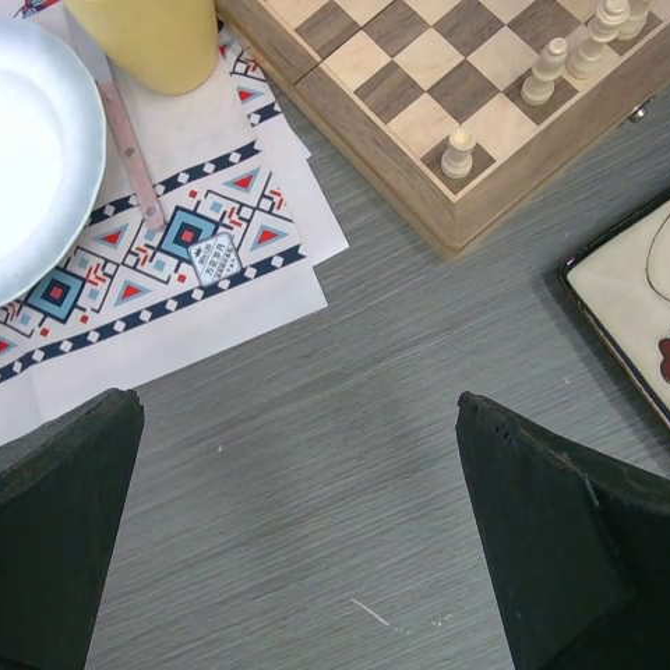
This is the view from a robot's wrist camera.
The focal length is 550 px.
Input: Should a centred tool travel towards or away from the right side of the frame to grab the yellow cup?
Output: away from
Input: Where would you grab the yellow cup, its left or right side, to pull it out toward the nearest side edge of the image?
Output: left
